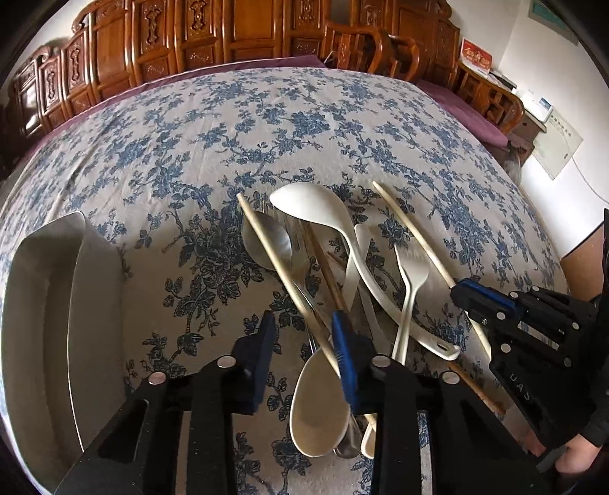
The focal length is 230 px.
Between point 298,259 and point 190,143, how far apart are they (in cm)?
19.2

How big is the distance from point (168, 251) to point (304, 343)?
0.12m

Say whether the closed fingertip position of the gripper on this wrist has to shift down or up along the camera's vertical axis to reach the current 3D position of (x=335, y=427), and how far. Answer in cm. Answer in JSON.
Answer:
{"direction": "down", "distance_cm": 4.7}

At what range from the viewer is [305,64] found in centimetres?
69.4

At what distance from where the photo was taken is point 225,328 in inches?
5.30

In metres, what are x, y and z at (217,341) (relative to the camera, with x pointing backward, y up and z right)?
(-0.130, -0.050, -0.053)

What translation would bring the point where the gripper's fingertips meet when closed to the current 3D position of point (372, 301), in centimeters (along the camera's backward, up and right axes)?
(-2.2, 0.6, 4.6)

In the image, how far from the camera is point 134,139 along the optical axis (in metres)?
0.23

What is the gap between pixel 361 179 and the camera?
0.688 ft

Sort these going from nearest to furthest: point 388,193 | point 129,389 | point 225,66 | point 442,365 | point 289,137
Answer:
point 129,389 < point 442,365 < point 388,193 < point 289,137 < point 225,66

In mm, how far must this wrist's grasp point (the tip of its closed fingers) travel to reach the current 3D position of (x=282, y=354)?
25

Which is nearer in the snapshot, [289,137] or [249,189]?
[249,189]

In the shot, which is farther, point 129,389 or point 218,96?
point 218,96

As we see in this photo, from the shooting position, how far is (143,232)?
16.2 cm

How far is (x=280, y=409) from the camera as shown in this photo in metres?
0.11

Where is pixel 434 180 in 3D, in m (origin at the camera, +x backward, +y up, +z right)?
(-0.226, 0.090, 0.148)

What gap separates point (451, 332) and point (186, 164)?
28.1 cm

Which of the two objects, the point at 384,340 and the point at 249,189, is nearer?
the point at 384,340

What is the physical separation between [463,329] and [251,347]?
0.16m

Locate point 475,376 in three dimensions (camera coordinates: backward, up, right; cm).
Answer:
(-12.7, -9.0, 13.1)

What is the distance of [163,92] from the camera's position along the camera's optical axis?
313 millimetres

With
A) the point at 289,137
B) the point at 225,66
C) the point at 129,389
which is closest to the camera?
the point at 129,389

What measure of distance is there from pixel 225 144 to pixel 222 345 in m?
0.20

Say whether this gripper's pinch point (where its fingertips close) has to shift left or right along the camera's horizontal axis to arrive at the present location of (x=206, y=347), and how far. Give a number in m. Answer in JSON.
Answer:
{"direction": "left", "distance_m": 0.060}

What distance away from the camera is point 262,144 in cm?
22.3

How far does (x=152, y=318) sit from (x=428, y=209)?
24.9cm

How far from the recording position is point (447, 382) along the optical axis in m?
0.06
